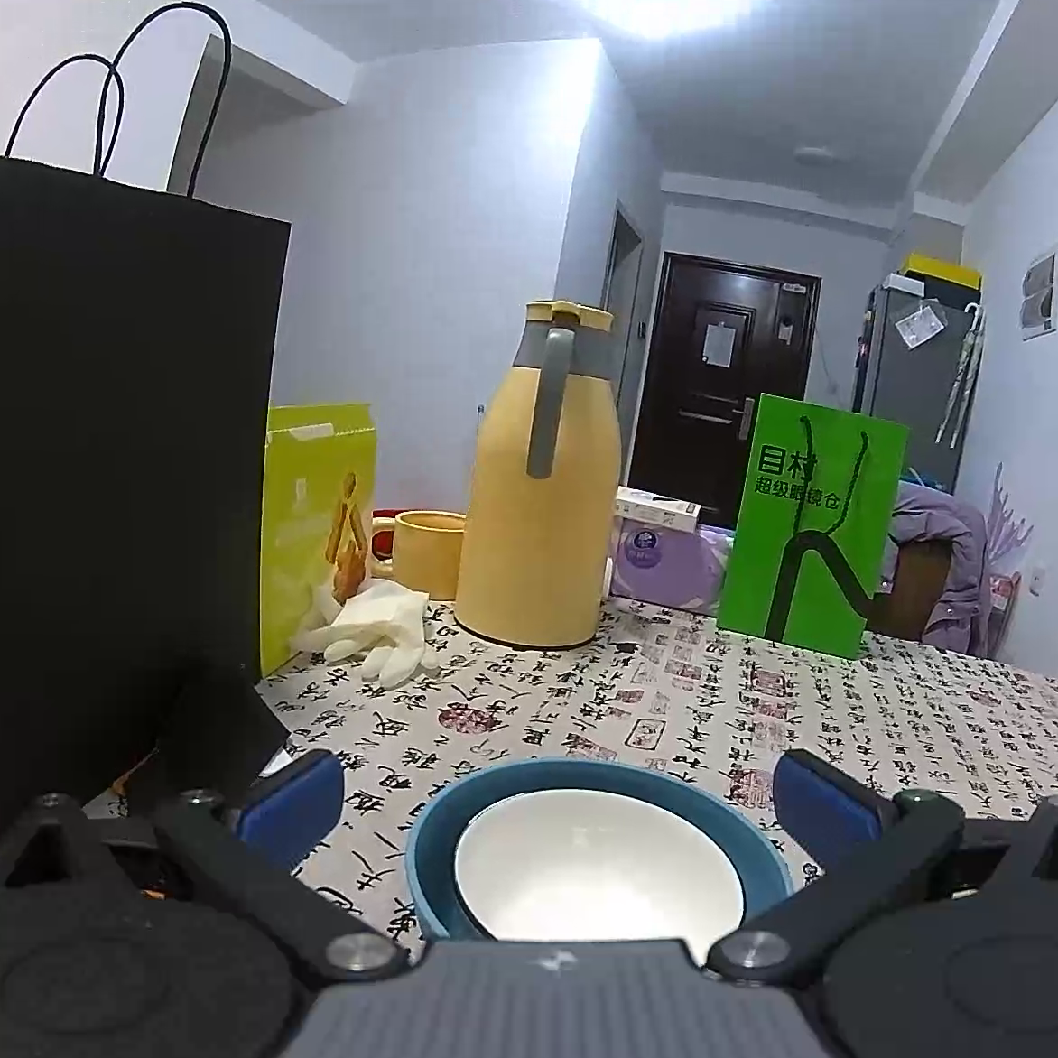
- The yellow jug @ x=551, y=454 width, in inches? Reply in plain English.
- The width across the yellow jug @ x=551, y=454 works out to 5.3 inches.
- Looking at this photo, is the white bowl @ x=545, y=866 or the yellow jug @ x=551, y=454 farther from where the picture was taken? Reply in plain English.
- Of the pair the white bowl @ x=545, y=866 and the yellow jug @ x=551, y=454, the one farther out is the yellow jug.
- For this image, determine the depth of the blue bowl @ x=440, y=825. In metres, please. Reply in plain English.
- The estimated depth of the blue bowl @ x=440, y=825 from the camera is 0.260 metres.
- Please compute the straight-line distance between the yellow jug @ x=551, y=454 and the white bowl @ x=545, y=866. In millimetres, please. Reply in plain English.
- Taking depth into account, the yellow jug @ x=551, y=454 and the white bowl @ x=545, y=866 are 367 millimetres apart.
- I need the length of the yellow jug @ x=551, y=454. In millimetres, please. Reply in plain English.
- Measured end to end, the yellow jug @ x=551, y=454 is approximately 318 millimetres.
